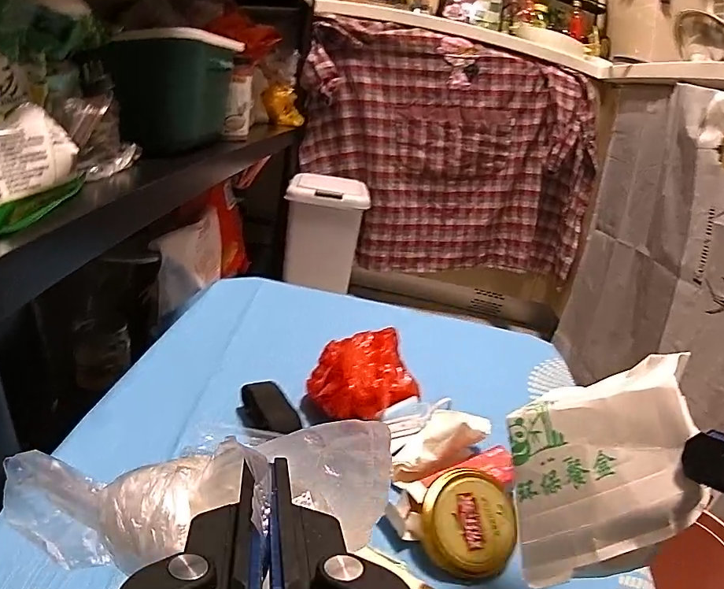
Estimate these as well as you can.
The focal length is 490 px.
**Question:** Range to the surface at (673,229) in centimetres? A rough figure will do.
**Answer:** 74 cm

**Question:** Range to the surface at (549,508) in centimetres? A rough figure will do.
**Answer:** 19 cm

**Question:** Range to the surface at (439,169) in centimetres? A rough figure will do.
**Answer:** 127 cm

